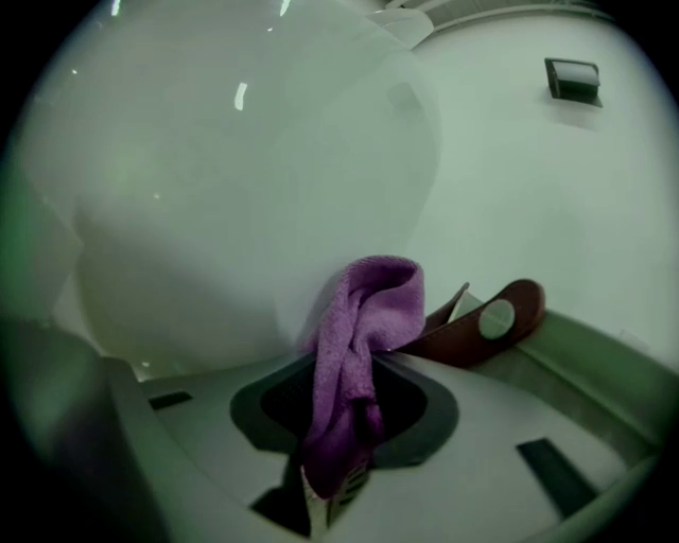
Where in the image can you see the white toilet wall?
[211, 191]

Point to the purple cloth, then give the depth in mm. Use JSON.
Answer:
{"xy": [361, 340], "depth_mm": 87}

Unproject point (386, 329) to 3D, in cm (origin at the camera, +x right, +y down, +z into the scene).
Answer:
(2.5, 3.6, 9.1)

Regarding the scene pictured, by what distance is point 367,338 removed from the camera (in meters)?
0.089

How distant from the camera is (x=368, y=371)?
78 mm

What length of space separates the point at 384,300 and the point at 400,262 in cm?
2.7

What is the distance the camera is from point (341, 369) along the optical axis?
0.079 meters

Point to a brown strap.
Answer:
[487, 317]

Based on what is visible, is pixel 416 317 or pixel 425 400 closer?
pixel 425 400

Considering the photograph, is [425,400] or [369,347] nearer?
[425,400]

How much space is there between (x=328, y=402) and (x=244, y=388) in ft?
0.157

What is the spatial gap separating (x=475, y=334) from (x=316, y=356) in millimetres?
93

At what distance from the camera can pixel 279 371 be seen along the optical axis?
67mm

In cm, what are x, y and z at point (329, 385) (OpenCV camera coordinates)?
(-0.8, 6.2, 7.4)

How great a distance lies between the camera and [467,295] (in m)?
0.147

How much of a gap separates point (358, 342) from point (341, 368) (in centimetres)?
1.8

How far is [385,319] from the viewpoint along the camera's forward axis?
0.094m

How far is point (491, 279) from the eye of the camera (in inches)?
9.95

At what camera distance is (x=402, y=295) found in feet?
0.320

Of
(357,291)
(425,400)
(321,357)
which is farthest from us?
(357,291)
